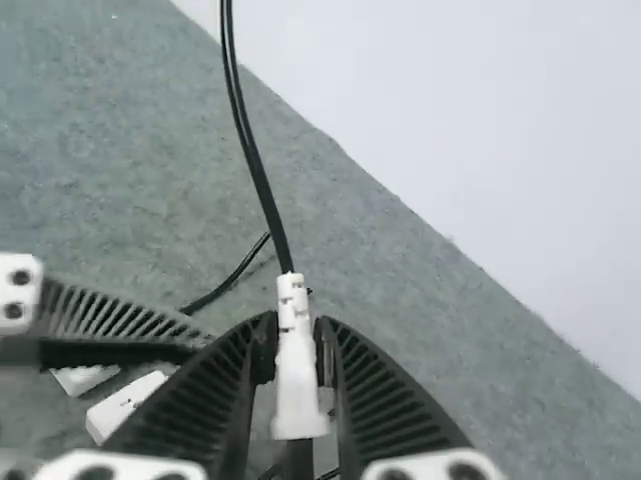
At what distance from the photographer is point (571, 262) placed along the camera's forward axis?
1.452 ft

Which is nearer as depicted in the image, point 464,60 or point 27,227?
point 27,227

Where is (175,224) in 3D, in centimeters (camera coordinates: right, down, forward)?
(-13.5, -1.4, 39.5)

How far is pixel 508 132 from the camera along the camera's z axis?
0.43 m

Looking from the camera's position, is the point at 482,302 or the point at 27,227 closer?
the point at 27,227

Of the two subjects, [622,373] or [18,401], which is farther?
[622,373]

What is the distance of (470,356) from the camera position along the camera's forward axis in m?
0.42

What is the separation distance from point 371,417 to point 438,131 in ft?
1.40

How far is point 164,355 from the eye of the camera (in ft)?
0.49

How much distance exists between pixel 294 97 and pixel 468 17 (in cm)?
23.7

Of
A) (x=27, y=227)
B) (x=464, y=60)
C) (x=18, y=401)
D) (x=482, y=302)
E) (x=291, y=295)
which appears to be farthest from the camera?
(x=482, y=302)

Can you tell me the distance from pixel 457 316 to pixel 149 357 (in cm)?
35.0

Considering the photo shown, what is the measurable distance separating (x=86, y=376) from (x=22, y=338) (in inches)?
6.56

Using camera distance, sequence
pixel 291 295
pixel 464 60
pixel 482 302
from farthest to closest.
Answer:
1. pixel 482 302
2. pixel 464 60
3. pixel 291 295

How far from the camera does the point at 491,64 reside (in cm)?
41.5

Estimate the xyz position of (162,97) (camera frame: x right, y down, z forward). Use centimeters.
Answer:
(-18.6, -15.9, 50.3)

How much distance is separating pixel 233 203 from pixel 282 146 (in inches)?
4.73

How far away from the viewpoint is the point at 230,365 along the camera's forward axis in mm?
99

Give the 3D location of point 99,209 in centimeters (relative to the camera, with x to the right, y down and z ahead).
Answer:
(-19.2, -2.6, 37.8)

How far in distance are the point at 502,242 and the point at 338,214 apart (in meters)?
0.18

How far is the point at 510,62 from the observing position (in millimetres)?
405

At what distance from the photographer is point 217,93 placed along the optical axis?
1.791 feet

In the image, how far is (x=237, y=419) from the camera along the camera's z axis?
8.9cm
